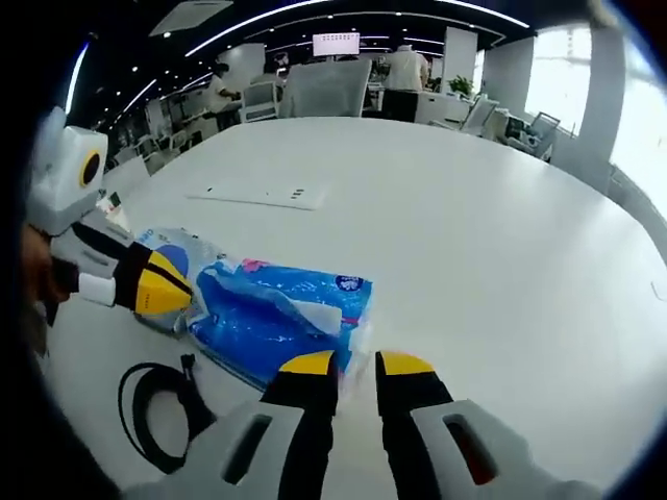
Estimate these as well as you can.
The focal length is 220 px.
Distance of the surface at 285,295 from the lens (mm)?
~144 mm
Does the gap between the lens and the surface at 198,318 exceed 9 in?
no
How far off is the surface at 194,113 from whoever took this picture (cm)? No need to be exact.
~312 cm
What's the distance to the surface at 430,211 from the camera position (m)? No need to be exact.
~0.28 m
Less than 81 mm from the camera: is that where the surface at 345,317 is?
no
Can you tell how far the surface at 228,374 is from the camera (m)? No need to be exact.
~0.14 m
